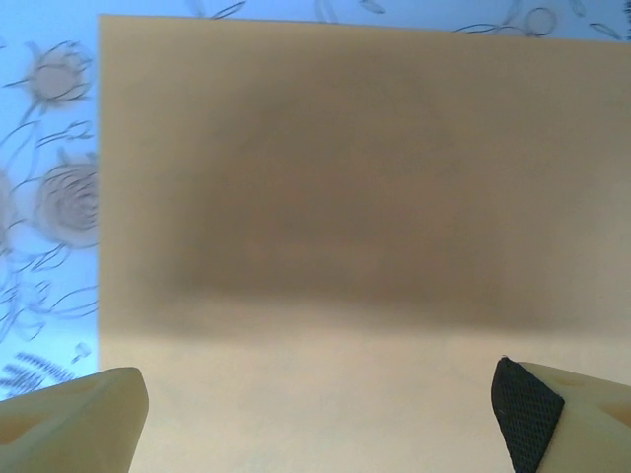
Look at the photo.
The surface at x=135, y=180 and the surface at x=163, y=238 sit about 0.020 m from each other.
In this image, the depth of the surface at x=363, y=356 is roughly 0.123 m.
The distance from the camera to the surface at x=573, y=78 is 0.116 m.
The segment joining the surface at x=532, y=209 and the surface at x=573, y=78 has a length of 0.041 m.
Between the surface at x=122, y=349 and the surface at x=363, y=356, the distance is 0.077 m.
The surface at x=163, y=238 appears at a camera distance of 0.120 m.
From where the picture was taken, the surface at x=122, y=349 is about 0.123 m away.
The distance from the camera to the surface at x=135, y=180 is 0.118 m.
